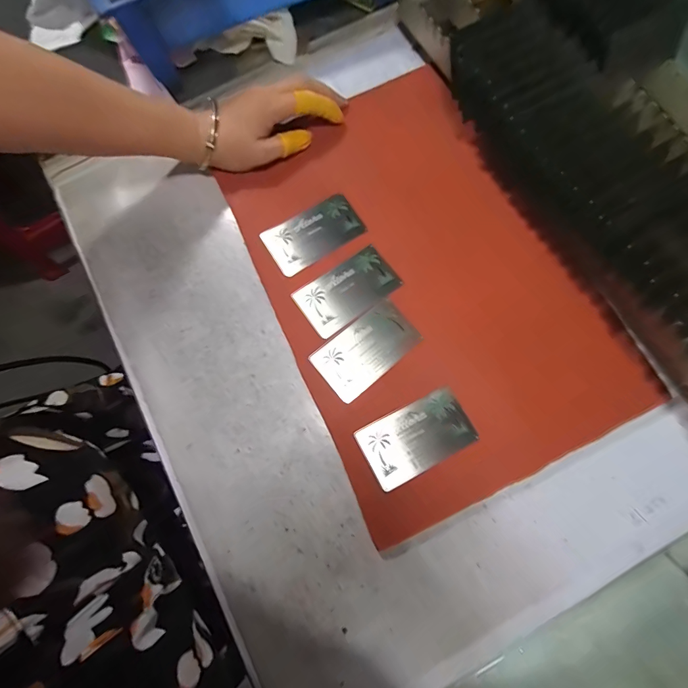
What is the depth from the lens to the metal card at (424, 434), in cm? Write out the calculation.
Opposite edges: (368, 464), (464, 412)
Physical span parallel to the image plane ≈ 8.7 cm
Span in pixels = √((464 - 368)² + (464 - 412)²) = 109 px
Focal length ≈ 370 px
Distance from the camera = focal length × physical span / span in pixels = 370 × 8.7 / 109 = 29.5 cm
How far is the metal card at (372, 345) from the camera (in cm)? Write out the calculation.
Opposite edges: (326, 382), (405, 317)
Physical span parallel to the image plane ≈ 8.6 cm
Span in pixels = √((405 - 326)² + (382 - 317)²) = 102 px
Distance from the camera = focal length × physical span / span in pixels = 370 × 8.6 / 102 = 31.2 cm
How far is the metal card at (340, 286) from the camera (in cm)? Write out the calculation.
Opposite edges: (307, 320), (387, 263)
Physical span parallel to the image plane ≈ 8.7 cm
Span in pixels = √((387 - 307)² + (320 - 263)²) = 98 px
Distance from the camera = focal length × physical span / span in pixels = 370 × 8.7 / 98 = 32.8 cm
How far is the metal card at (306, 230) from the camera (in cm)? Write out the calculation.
Opposite edges: (272, 257), (353, 209)
Physical span parallel to the image plane ≈ 8.7 cm
Span in pixels = √((353 - 272)² + (257 - 209)²) = 94 px
Distance from the camera = focal length × physical span / span in pixels = 370 × 8.7 / 94 = 34.2 cm
